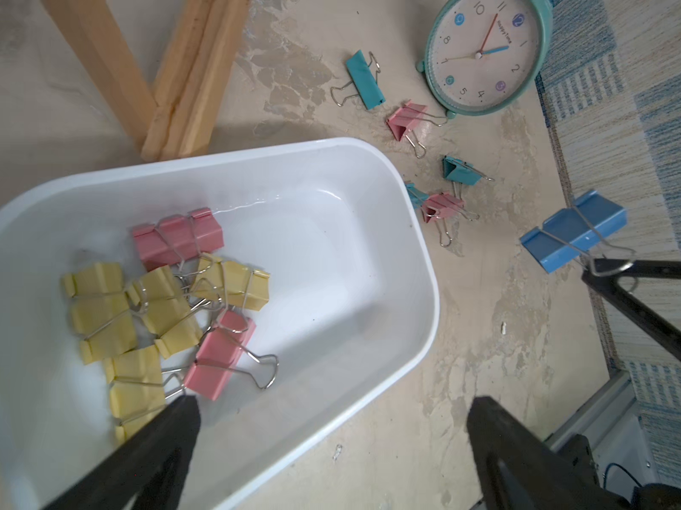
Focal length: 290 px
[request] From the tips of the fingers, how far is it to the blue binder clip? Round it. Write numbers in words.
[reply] nineteen centimetres
